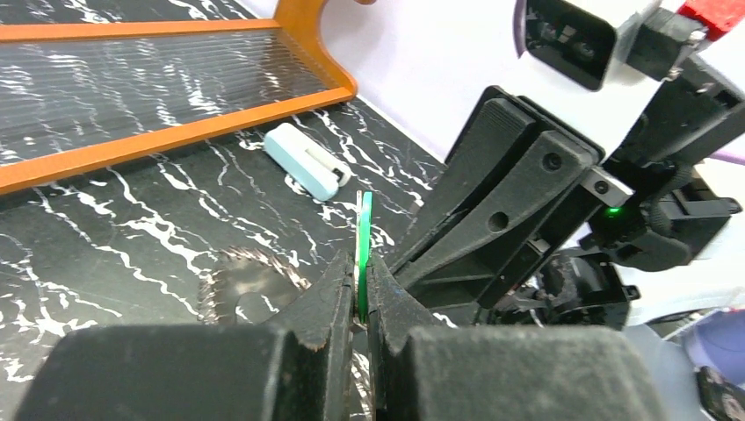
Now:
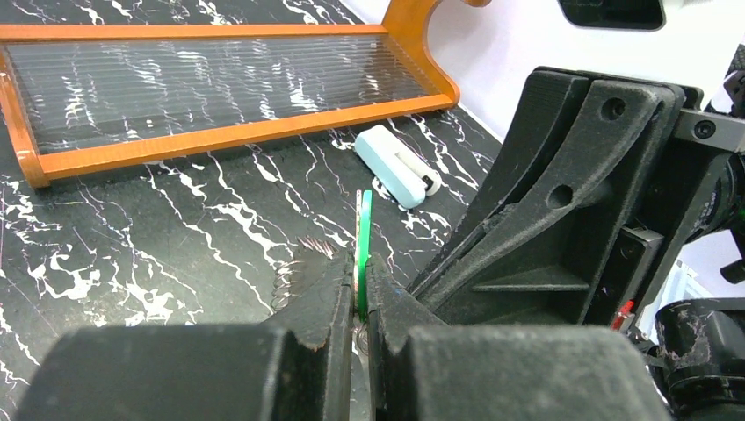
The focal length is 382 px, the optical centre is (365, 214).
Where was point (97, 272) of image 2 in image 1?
[0, 313]
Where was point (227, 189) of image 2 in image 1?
[136, 203]
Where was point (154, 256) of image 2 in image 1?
[65, 285]
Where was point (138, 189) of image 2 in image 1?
[30, 215]
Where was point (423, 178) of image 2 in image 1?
[333, 171]
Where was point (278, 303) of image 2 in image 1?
[207, 314]
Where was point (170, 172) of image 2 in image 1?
[66, 192]
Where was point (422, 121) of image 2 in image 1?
[325, 115]
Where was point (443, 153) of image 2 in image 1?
[348, 144]
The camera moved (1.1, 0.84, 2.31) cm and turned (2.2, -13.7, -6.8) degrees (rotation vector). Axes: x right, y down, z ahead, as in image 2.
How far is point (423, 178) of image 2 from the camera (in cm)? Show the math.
Same point in image 1: (333, 171)
Lens distortion: small
With the camera's turn undone = (333, 171) rotated by (-2.2, 13.7, 6.8) degrees = (429, 187)
Parallax in y = 187 - 178 = 9 px, too small to triangulate
Estimated depth ≈ 42.8 cm
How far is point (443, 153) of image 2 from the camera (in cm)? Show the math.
Same point in image 1: (348, 144)
Lens distortion: small
With the camera's turn undone = (348, 144) rotated by (-2.2, 13.7, 6.8) degrees = (448, 162)
Parallax in y = 162 - 153 = 9 px, too small to triangulate
Estimated depth ≈ 50.7 cm
